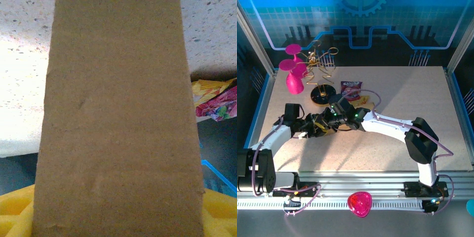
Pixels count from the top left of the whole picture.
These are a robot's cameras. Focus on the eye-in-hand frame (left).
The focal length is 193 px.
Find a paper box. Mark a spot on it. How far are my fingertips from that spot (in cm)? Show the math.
Where the fingertips would meet: at (117, 188), depth ≈ 9.3 cm
Paper box: at (117, 118), depth ≈ 6.1 cm
Ahead = object depth - fingertip depth = 6.1 - 9.3 = -3.2 cm
Right of the fingertips ≈ 0.0 cm
Down from the fingertips ≈ -3.4 cm
Straight-line distance = √(ahead² + right² + down²) = √((-3.2)² + 0.0² + (-3.4)²) = 4.7 cm
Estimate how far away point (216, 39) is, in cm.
16.2
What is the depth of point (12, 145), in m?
0.487
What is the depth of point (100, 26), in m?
0.067
